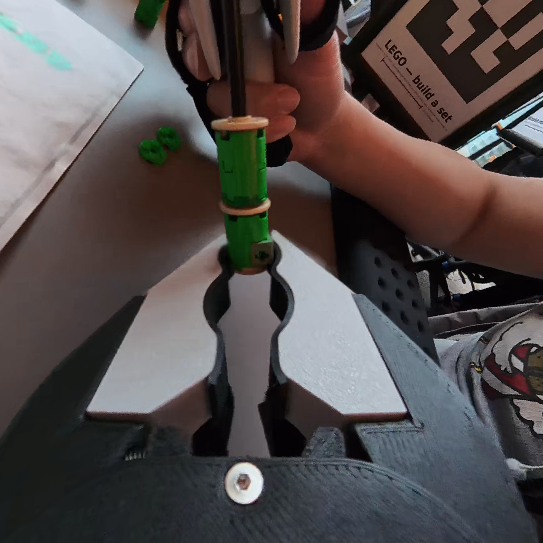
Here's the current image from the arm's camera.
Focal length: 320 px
Q: Guess how far the grey table at pixel [72, 277] is from the lens. [centimeters] Say it as you would aloud.
A: Thirteen centimetres.
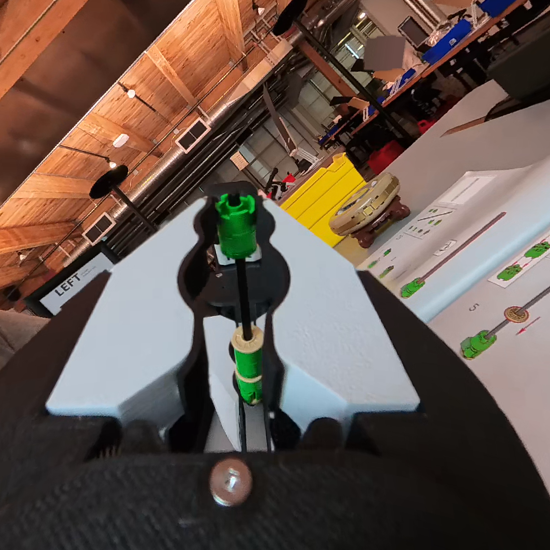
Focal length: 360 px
Q: Guess how far the green cylinder at pixel [235, 231] is from the lens. [centimeters] Say it as you would aloud.
A: Thirteen centimetres.
